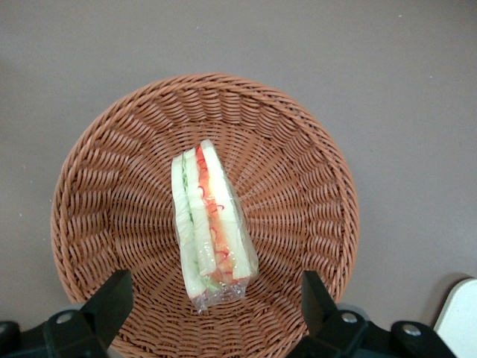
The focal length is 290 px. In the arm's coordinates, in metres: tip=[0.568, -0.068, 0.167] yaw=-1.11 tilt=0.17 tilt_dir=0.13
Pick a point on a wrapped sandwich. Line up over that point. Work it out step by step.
Wrapped sandwich: at (211, 224)
Where the gripper would land: (220, 253)
Gap right in the picture ≈ -0.007 m
Gap up in the picture ≈ 0.020 m
Picture right, in the arm's axes = (cos(yaw), sin(yaw)) = (cos(-1.11), sin(-1.11)) = (0.445, -0.896)
Picture up, in the arm's axes = (-sin(yaw), cos(yaw)) = (0.896, 0.445)
Move = gap right × picture right + gap up × picture up = -0.007 × (0.445, -0.896) + 0.020 × (0.896, 0.445) = (0.015, 0.015) m
Target = tip + move = (0.568, -0.068) + (0.015, 0.015) = (0.583, -0.053) m
Length of the move = √(0.015² + 0.015²) = 0.021 m
Lined up before the move (within 0.02 m)? 0.021 ≥ 0.02, so no
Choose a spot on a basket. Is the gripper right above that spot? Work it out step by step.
Basket: at (104, 186)
Where the gripper would land: (220, 253)
Gap right in the picture ≈ -0.120 m
Gap up in the picture ≈ 0.048 m
Picture right, in the arm's axes = (cos(yaw), sin(yaw)) = (cos(-1.11), sin(-1.11)) = (0.445, -0.896)
Picture up, in the arm's axes = (-sin(yaw), cos(yaw)) = (0.896, 0.445)
Move = gap right × picture right + gap up × picture up = -0.120 × (0.445, -0.896) + 0.048 × (0.896, 0.445) = (-0.010, 0.129) m
Target = tip + move = (0.568, -0.068) + (-0.010, 0.129) = (0.558, 0.061) m
Length of the move = √((-0.010)² + 0.129²) = 0.129 m
Lined up (within 0.02 m)? 0.129 ≥ 0.02, so no
